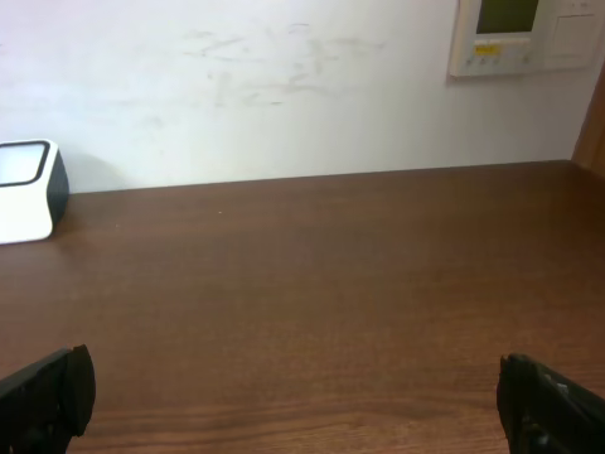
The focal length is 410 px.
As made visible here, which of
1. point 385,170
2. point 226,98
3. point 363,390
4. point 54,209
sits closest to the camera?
point 363,390

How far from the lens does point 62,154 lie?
1.878ft

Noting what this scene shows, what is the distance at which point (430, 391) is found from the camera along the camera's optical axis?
297 mm

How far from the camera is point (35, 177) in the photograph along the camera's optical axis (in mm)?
479

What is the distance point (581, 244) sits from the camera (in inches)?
18.79

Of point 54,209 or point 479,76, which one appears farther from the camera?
point 479,76

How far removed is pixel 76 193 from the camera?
1.964 feet

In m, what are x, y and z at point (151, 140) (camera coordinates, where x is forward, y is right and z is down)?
(0.584, -0.219, -0.126)

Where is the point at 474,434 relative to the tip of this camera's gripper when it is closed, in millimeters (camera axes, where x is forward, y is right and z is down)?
(172, 115, 99)

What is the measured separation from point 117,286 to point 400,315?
0.903 feet

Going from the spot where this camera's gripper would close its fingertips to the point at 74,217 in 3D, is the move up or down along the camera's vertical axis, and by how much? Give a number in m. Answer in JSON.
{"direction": "up", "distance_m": 0.047}

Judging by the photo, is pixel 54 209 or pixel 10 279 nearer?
pixel 10 279

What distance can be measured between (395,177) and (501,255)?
23.2 cm

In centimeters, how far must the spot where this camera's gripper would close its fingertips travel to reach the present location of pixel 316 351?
24.5

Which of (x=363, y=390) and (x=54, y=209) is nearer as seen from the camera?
(x=363, y=390)

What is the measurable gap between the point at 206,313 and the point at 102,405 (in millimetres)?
112

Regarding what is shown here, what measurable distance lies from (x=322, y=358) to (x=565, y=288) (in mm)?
256

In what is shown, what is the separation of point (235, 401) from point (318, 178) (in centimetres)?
41.3

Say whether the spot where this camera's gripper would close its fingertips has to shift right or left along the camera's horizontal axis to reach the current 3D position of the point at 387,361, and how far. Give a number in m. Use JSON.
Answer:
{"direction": "right", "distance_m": 0.070}

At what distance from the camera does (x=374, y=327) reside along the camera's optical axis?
1.165ft

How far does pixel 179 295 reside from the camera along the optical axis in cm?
39.0

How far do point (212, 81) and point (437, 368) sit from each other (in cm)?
45.5

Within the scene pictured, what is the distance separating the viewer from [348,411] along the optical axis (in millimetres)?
282

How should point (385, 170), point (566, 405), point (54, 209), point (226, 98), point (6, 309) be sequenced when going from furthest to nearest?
point (385, 170) → point (226, 98) → point (54, 209) → point (6, 309) → point (566, 405)

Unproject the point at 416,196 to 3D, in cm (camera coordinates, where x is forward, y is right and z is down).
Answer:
(59.0, 16.2, -4.4)

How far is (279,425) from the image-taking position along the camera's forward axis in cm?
27.1

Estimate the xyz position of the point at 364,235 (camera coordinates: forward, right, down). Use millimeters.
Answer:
(493, 74, 10)
